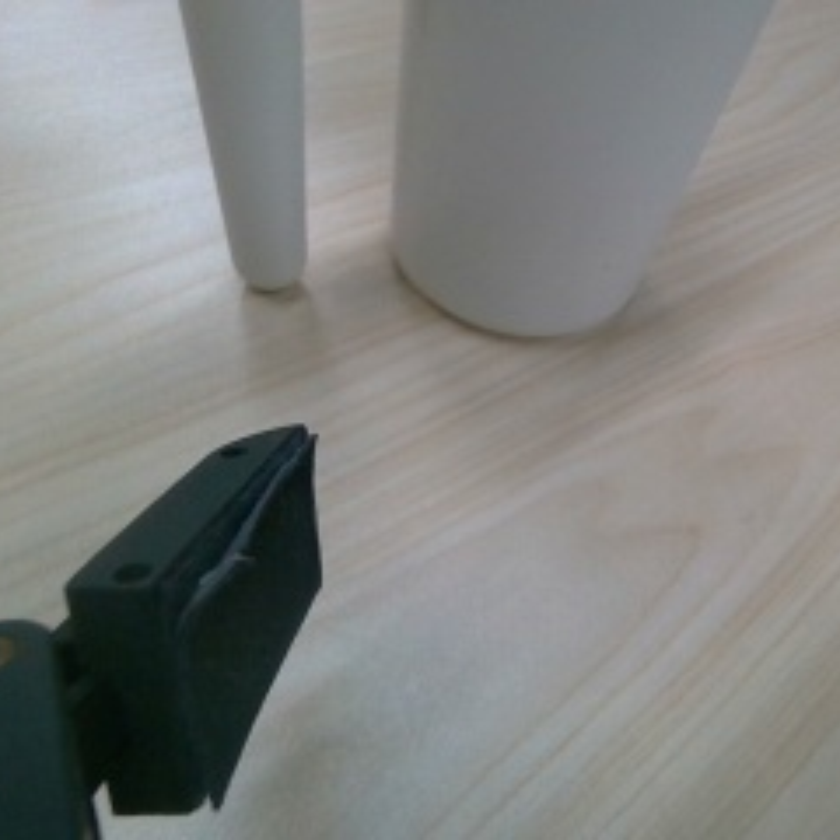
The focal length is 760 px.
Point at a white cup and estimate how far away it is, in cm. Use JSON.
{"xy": [561, 92], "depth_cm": 13.7}
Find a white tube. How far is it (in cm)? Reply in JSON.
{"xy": [243, 33], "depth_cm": 13.4}
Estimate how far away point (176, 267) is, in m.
0.19
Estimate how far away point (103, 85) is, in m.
0.22
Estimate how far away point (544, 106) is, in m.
0.14
